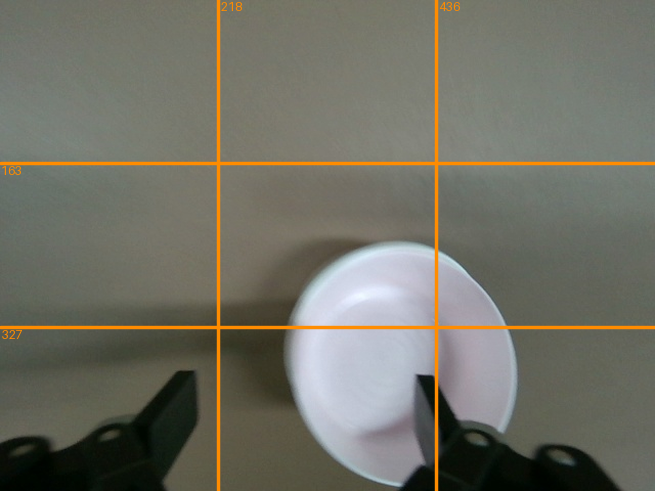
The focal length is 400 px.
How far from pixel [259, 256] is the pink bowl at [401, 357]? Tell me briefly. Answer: They're about 10.8 cm apart.
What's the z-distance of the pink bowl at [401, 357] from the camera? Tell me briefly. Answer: About 24.7 cm.
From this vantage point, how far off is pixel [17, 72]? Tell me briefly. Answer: Approximately 19.9 cm.
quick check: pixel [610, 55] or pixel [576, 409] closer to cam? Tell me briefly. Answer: That's pixel [610, 55].
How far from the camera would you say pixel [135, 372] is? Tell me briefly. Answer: Roughly 23.8 cm.
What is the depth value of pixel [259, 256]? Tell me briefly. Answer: Looks like 24.1 cm.
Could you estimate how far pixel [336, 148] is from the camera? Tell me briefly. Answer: That's 23.8 cm.
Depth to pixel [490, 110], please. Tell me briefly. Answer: 25.3 cm or so.
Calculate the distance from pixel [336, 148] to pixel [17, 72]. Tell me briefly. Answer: I get 16.8 cm.
